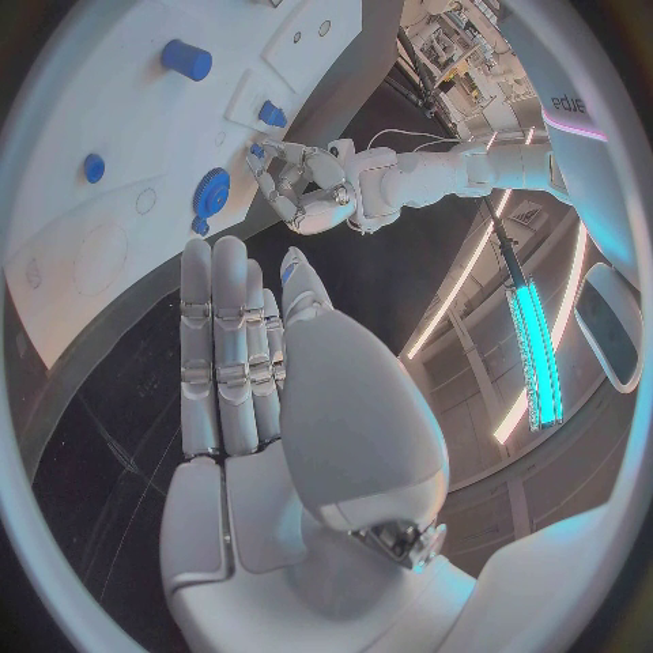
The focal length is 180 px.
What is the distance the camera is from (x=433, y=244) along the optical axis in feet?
3.374

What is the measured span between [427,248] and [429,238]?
0.168ft

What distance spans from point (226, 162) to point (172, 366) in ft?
2.356

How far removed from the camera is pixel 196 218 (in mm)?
212

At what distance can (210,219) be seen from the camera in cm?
25.4

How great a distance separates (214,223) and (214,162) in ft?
0.375

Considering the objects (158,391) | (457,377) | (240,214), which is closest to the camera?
(240,214)

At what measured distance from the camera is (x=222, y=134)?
15.2cm

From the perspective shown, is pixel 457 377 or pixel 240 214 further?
pixel 457 377

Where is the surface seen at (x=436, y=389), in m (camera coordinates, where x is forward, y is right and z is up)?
(2.220, 1.629, -0.726)

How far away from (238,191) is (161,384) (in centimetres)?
66.3

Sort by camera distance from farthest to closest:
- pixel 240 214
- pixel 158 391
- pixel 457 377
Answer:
pixel 457 377 > pixel 158 391 > pixel 240 214

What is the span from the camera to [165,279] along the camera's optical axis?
22.4cm

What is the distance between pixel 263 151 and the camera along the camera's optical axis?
0.212 metres

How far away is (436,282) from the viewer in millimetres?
1113

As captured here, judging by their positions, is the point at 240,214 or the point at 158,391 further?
the point at 158,391

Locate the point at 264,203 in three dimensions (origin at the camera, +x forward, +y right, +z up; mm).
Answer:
(429, -146, 257)

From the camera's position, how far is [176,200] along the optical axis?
0.517 feet

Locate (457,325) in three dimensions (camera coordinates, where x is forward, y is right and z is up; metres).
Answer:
(1.973, 1.772, -0.004)

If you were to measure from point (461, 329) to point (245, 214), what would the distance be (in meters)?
2.491

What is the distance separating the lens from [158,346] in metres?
0.587

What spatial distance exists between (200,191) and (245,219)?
0.218 meters
